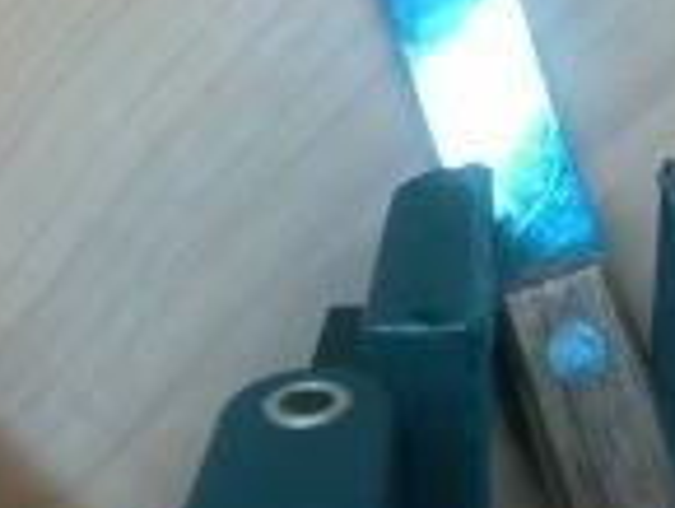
At which pixel can you see the steel blade, and how far away, in m? If it isn't there, say N/A.
Answer: <467, 39>, 0.14 metres
Camera distance of the spot at <360, 473>, in m? Round it.
Answer: 0.07
the depth at the spot at <197, 156>, in m? Round it.
Answer: 0.14
At which pixel can you see the riveted wooden handle, and how far away, in m? If it isn't there, say N/A.
Answer: <621, 496>, 0.10 metres
